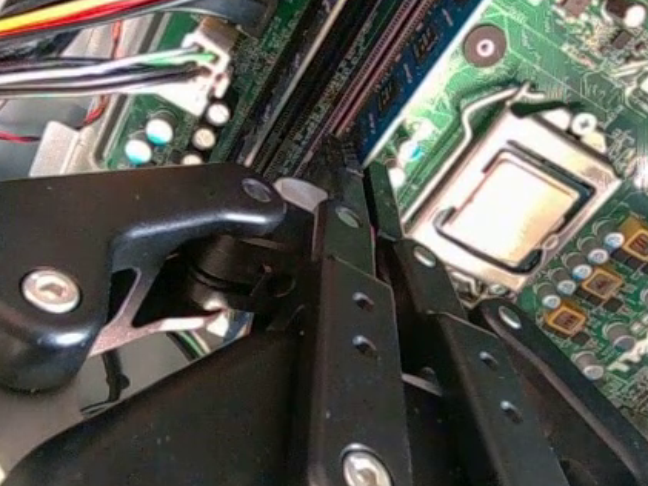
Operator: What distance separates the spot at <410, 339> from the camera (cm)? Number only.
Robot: 11.2
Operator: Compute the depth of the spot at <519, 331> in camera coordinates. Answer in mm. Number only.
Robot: 121
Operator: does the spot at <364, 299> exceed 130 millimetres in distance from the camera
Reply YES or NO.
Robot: NO.
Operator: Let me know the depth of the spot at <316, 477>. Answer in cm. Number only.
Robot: 6.4
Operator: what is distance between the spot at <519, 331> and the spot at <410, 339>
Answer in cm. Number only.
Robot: 2.4
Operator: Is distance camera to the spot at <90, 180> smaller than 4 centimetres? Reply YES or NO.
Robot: NO.
